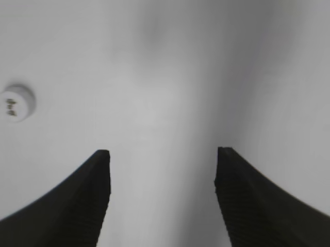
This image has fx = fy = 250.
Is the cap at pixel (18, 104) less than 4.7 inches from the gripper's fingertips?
no
